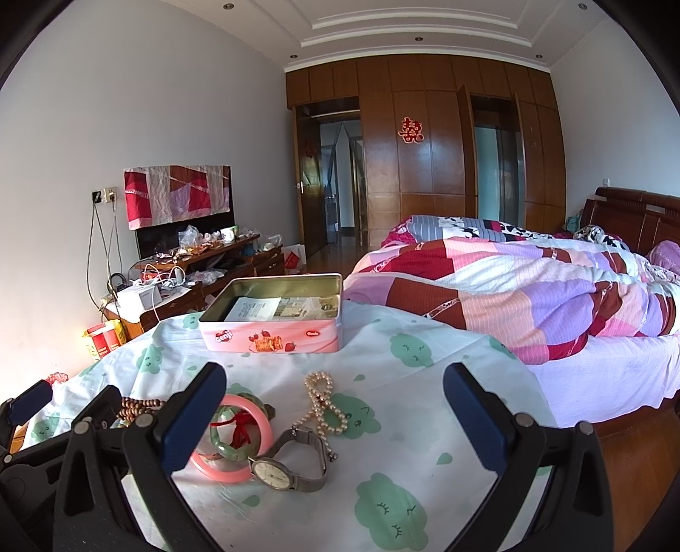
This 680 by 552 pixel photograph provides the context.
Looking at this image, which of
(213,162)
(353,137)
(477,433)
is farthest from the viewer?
(353,137)

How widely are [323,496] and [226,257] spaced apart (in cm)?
187.4

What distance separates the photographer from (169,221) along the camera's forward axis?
1369 mm

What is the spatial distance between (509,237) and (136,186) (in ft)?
6.733

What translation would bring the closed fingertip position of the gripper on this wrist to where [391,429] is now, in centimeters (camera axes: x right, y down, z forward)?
(5.2, 8.7, 7.4)

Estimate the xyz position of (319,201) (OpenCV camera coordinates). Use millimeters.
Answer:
(-184, -1342, 3794)

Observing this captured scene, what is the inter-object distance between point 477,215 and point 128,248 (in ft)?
10.183

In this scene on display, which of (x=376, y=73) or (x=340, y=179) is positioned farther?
(x=340, y=179)

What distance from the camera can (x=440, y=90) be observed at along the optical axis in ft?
7.301

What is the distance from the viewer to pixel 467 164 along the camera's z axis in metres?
2.461

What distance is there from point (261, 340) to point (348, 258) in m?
3.109

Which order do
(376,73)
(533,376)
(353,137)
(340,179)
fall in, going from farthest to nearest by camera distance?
(340,179)
(353,137)
(376,73)
(533,376)

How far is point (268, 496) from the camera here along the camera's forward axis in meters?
0.145

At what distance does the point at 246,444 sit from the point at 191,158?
6.857ft

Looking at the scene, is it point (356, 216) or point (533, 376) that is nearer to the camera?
point (533, 376)

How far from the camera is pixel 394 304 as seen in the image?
57.5 cm

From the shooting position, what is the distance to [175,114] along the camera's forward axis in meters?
1.347

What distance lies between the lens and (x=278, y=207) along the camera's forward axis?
9.366 feet

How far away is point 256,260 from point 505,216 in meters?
3.310

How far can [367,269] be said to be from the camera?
979 millimetres

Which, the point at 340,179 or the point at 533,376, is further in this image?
the point at 340,179

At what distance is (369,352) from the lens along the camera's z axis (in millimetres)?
320

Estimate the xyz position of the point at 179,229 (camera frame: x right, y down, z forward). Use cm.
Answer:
(-100.6, -39.7, 147.9)

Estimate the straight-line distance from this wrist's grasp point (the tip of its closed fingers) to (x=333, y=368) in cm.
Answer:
18.1

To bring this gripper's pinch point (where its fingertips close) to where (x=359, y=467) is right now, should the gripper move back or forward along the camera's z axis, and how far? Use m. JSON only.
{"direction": "forward", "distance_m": 0.039}

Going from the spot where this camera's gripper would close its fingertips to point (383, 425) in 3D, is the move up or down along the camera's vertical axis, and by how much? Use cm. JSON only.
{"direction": "down", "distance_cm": 8.5}

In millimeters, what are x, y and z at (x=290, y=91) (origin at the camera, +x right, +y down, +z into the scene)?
(-566, -2739, 2793)
